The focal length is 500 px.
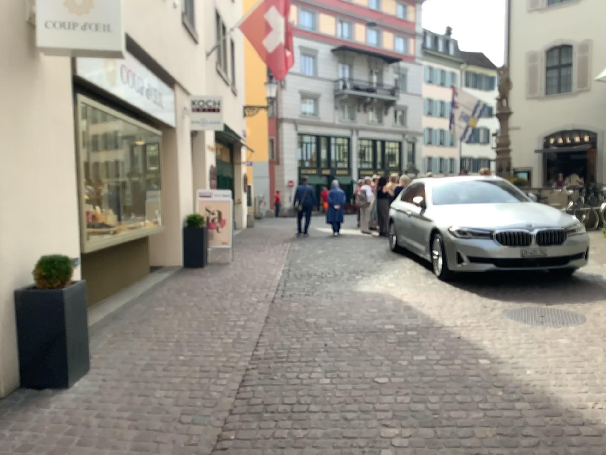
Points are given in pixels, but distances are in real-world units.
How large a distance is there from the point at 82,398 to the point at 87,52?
8.66 ft

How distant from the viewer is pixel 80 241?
4789 mm

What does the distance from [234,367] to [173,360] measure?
1.81ft

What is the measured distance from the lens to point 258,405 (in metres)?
3.18

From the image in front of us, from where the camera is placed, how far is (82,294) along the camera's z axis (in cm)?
376

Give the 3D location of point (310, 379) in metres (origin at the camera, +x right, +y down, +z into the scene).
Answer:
(0.09, 1.07, 3.54)

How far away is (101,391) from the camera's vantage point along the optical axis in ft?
11.2

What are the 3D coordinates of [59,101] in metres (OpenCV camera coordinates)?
(-1.97, -1.04, 4.13)

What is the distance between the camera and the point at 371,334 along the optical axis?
4.50 metres

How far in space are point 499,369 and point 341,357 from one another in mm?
1153

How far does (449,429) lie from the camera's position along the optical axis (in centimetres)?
273

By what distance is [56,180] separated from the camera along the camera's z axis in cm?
411

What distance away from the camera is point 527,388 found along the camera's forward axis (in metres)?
3.16

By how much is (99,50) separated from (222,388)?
2.79 meters

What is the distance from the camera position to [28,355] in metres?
3.46

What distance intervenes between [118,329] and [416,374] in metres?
2.91

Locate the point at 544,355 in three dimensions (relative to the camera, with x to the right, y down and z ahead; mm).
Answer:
(1826, 945, 3705)
